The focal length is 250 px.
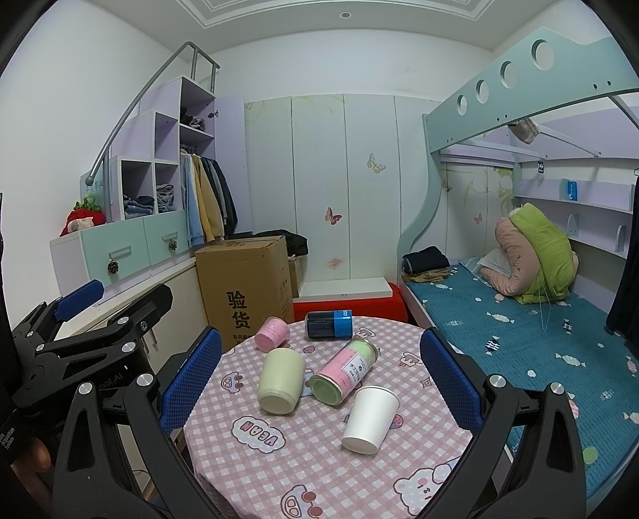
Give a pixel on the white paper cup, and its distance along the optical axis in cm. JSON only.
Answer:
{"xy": [369, 418], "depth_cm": 27.3}

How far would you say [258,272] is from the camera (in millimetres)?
1176

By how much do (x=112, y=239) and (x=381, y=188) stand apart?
169.9 centimetres

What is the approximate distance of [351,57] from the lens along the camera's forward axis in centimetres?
148.9

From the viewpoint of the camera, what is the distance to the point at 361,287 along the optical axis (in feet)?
5.654

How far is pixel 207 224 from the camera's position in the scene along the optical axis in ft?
4.345

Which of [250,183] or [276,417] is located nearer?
[276,417]

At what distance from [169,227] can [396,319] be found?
1.495 m

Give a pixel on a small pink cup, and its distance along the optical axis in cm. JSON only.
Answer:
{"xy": [271, 333], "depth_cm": 53.4}

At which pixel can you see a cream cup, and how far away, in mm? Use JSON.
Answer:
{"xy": [280, 379], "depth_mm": 359}

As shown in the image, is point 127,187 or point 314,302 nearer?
point 127,187

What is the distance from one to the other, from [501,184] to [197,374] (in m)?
2.342

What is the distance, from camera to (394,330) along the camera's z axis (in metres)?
0.585

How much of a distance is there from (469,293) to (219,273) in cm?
145.9

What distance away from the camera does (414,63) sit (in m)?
1.461

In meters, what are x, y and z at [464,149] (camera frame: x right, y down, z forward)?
(1.142, -0.871, 1.551)

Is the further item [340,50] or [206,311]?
[340,50]

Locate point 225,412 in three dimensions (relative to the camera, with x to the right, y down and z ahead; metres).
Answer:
(-0.163, 0.267, 0.350)

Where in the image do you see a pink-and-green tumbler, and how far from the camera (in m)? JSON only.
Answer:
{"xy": [343, 370], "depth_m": 0.375}

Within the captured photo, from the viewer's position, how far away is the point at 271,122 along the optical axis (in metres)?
1.652

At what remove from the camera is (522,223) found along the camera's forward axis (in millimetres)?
1171

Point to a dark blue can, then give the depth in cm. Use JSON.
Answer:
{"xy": [329, 324], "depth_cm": 55.9}
